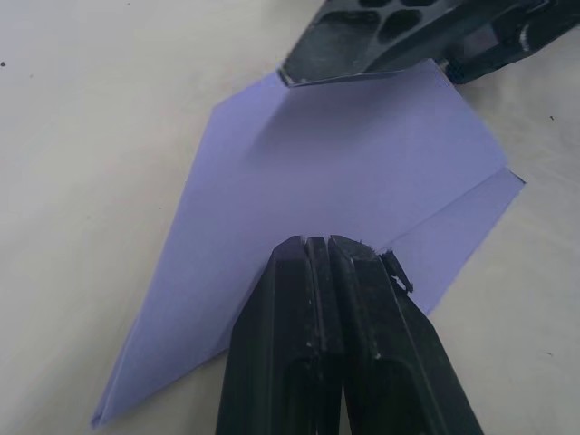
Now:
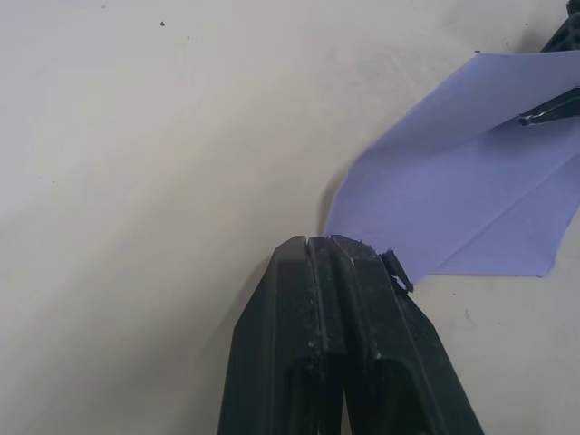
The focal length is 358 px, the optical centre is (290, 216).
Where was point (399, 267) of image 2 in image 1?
on the gripper
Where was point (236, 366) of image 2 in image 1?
on the gripper
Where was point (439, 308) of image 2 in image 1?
hidden
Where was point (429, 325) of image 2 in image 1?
on the gripper
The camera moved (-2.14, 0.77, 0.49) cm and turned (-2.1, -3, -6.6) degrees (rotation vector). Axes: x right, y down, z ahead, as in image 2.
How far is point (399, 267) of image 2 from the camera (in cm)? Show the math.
In image 1: it moves with the camera, so can't triangulate
Depth by eye ≈ 8.0 cm
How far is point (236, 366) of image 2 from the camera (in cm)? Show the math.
In image 1: it moves with the camera, so can't triangulate
Depth by eye ≈ 6.0 cm
